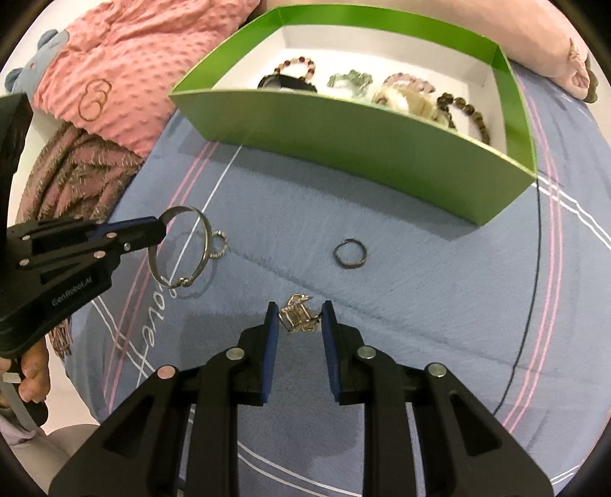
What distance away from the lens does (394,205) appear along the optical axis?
0.516 feet

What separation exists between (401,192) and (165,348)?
229 mm

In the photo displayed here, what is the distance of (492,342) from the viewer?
11.5 centimetres

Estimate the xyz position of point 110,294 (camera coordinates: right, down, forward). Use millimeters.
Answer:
(-214, 50, 195)

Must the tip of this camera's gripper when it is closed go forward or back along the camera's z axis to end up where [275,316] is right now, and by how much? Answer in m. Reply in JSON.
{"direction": "back", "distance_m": 0.021}

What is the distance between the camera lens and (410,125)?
9.6cm

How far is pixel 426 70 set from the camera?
186 mm

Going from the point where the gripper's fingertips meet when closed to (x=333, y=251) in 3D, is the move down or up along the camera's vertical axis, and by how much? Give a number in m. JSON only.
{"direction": "up", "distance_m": 0.035}

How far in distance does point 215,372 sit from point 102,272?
77 mm

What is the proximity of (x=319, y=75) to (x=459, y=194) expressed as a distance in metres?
0.200

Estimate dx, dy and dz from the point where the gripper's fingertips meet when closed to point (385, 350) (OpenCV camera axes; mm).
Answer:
(52, 27, 4)

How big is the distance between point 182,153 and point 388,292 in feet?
0.802

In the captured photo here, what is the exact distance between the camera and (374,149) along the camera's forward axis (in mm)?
129

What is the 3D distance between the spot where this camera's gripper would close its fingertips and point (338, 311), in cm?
2.9

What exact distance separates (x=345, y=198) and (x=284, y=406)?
0.504 ft

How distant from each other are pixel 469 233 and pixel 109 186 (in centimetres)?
37.5

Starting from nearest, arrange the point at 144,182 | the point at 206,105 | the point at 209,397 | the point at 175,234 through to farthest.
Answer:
the point at 209,397, the point at 206,105, the point at 175,234, the point at 144,182

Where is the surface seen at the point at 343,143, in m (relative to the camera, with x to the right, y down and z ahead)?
(0.026, -0.068, 0.138)

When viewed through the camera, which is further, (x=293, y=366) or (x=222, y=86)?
(x=222, y=86)

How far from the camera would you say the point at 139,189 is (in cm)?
22.2

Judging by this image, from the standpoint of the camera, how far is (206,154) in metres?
0.211

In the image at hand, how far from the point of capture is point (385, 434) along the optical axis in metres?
0.042

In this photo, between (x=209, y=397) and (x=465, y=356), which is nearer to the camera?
(x=209, y=397)

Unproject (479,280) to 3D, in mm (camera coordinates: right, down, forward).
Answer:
(125, 22, 129)

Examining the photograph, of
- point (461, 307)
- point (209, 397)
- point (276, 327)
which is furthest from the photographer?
point (461, 307)

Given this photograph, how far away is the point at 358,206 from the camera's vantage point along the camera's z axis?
6.42 inches

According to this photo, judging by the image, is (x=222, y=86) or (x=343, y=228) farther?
(x=222, y=86)
